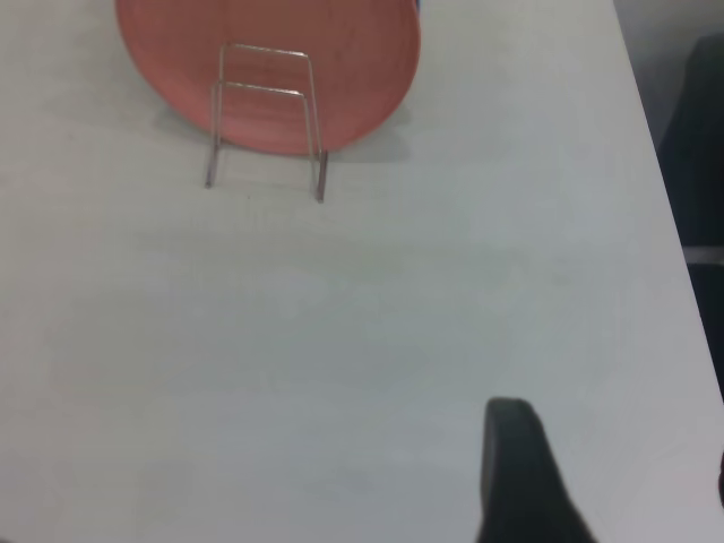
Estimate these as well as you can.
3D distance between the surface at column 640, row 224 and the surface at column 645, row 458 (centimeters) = 19
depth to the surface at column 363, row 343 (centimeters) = 47
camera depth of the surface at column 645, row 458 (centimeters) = 44
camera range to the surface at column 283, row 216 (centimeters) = 52
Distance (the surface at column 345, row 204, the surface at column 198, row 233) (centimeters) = 11
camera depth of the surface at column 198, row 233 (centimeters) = 50
